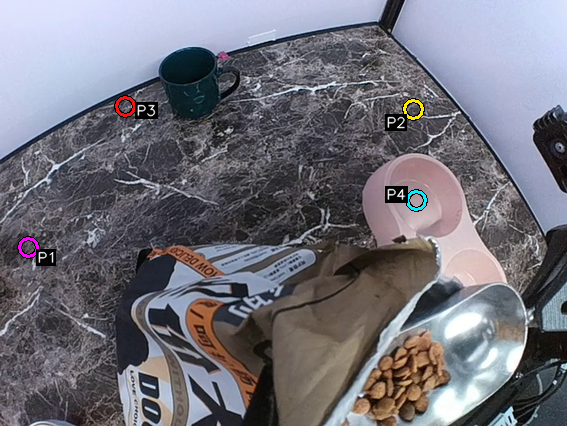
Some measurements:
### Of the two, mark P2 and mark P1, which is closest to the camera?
mark P1

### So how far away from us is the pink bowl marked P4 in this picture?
roughly 0.429 m

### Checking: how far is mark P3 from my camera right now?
roughly 0.470 m

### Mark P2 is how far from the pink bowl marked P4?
roughly 0.198 m

